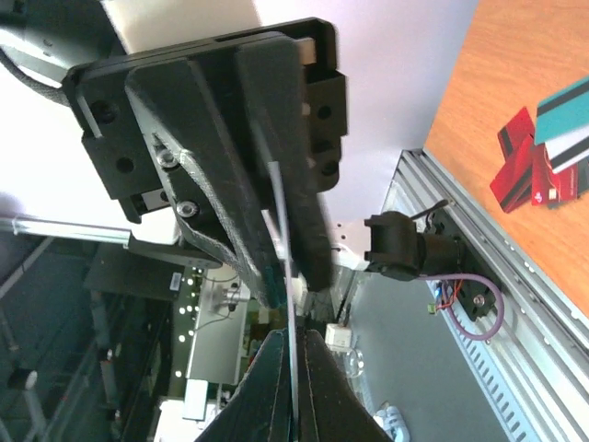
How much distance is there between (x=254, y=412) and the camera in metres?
0.056

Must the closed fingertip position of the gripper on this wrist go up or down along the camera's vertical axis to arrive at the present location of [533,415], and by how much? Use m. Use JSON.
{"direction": "down", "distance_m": 0.171}

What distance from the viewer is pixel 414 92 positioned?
0.715 m

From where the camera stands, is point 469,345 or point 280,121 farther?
point 469,345

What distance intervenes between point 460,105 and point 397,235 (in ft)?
0.868

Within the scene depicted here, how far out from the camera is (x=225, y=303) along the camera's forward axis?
1.043 metres

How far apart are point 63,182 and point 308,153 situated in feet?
2.747

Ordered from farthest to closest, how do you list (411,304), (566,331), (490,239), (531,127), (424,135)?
(424,135) → (411,304) → (490,239) → (531,127) → (566,331)

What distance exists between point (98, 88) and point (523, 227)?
0.458 m

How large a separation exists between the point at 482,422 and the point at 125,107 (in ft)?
1.707

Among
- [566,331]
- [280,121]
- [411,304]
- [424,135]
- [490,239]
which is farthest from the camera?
[424,135]

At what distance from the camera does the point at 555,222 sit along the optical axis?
379 mm

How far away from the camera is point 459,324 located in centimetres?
49.3

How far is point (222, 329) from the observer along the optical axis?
3.333ft

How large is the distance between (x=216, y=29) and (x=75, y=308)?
4.925 metres

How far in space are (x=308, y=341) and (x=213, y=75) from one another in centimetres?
8.8

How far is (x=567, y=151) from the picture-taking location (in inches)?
14.58

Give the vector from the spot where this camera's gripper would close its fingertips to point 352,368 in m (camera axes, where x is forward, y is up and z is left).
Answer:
(0.772, -0.328, -0.144)

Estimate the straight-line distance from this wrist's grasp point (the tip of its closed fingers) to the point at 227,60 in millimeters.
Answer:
91

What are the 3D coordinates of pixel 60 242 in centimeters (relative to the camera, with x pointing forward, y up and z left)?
(366.0, -24.7, 236.4)

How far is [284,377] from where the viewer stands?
0.229 ft

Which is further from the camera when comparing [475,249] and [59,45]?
[475,249]

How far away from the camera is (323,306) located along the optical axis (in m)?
1.307

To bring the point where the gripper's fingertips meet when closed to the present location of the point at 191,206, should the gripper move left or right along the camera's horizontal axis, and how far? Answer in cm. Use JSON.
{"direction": "left", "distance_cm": 3.6}

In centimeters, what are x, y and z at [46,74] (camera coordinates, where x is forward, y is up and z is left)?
(19.6, 7.9, 13.4)

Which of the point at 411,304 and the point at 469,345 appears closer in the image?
the point at 469,345

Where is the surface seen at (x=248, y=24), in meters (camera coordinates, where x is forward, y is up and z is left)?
(0.141, 0.076, 0.017)
